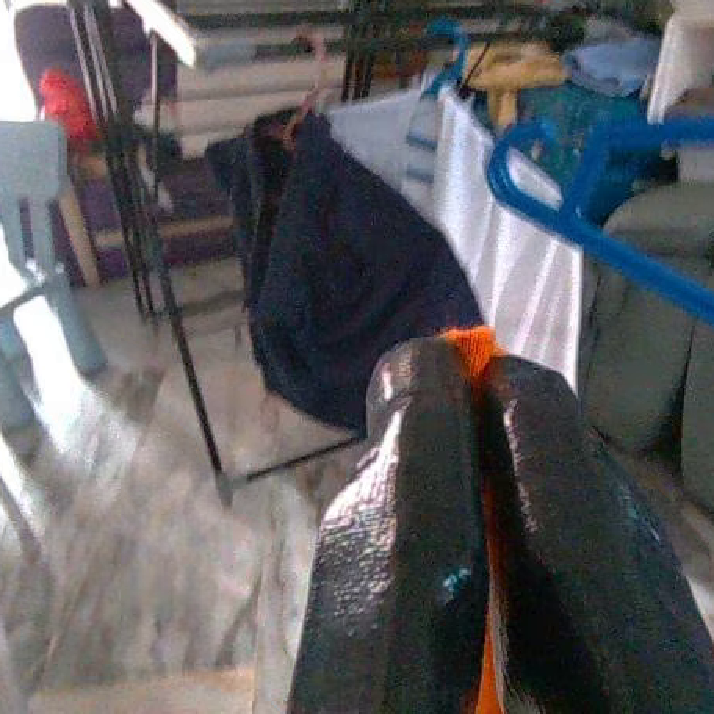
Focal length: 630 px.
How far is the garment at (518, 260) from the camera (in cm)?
76.0
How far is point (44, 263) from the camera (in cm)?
133.4
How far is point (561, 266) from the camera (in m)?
0.751
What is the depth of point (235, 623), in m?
0.935
